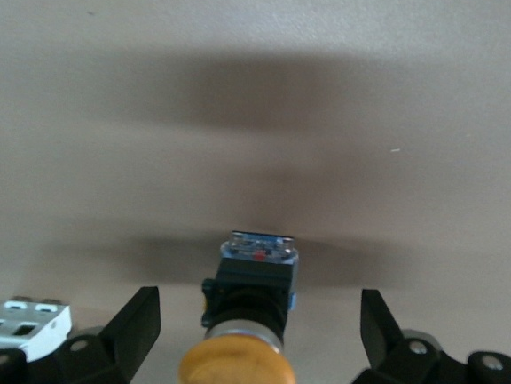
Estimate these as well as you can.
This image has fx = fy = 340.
Question: What's the spacing between the jaw tips and the white breaker at (30, 317)?
Answer: 5.0 in

Question: Give the distance from the end effector fingertips to the yellow button at (247, 314).
Answer: 1.7 in

